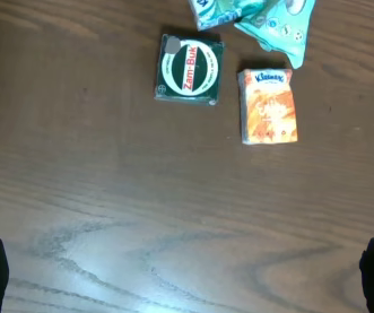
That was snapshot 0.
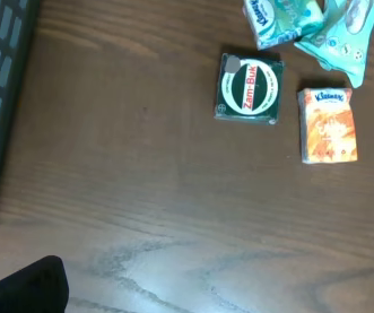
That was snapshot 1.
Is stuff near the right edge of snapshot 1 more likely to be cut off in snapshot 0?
no
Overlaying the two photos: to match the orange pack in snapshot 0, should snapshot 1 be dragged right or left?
left
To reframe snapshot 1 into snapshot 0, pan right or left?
right
